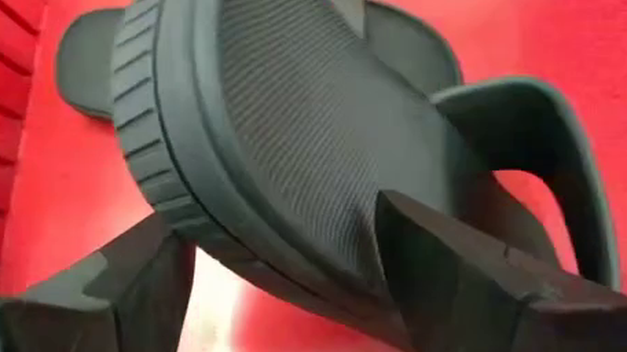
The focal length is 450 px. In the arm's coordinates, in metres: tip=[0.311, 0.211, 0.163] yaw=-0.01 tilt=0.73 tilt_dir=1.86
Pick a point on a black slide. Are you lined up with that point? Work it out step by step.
Black slide: pixel (256, 191)
Spot straight below the gripper: (290, 214)
Offset right in the picture ≈ -0.001 m
Offset up in the picture ≈ -0.001 m
Picture right, in the arm's axes = (cos(yaw), sin(yaw)) = (cos(-0.01), sin(-0.01)) = (1.000, -0.010)
Picture up, in the arm's axes = (-sin(yaw), cos(yaw)) = (0.010, 1.000)
Move = offset right * picture right + offset up * picture up = -0.001 * (1.000, -0.010) + (-0.001) * (0.010, 1.000) = (-0.001, -0.001) m
Target = tip + move = (0.311, 0.211) + (-0.001, -0.001) = (0.310, 0.210) m
Distance to move = sqrt((-0.001)^2 + (-0.001)^2) = 0.001 m
Lined up (within 0.02 m)? 0.001 < 0.02, so yes
